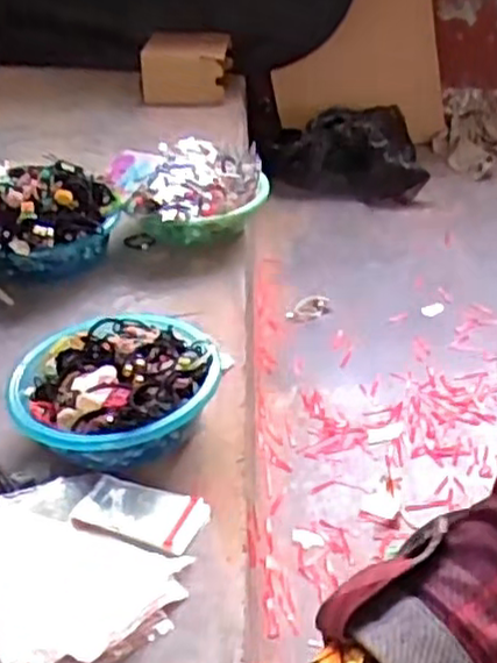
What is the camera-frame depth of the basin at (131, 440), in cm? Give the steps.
Edge pixels: (5, 390), (216, 390)
Actual size parallel to the image plane ≈ 23.9 cm
Size in the image = 216 − 5 = 211 px
Focal length ≈ 790 px
Distance = focal length × actual size / size in the image = 790 × 23.9 / 211 = 89.5 cm
